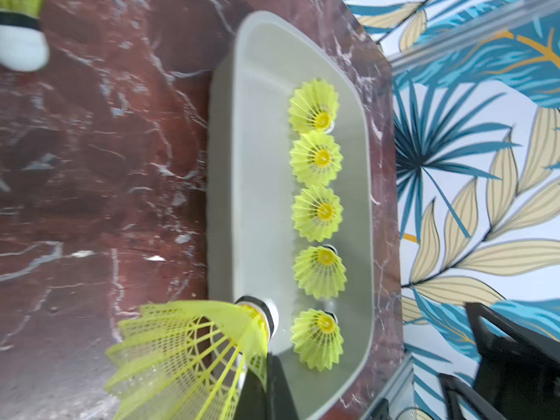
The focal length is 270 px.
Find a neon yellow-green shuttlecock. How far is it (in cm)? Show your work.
Position in the image: (316, 333)
Edge pixels: (293, 348), (340, 332)
Apparent span = sqrt((340 - 293)^2 + (348 - 332)^2) = 50 px
Physical span ≈ 6.0 cm
Distance = focal length * physical span / apparent span = 270 * 6.0 / 50 = 32.4 cm
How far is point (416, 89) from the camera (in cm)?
71.2
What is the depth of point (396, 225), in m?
0.67
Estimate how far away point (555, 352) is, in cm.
22.3
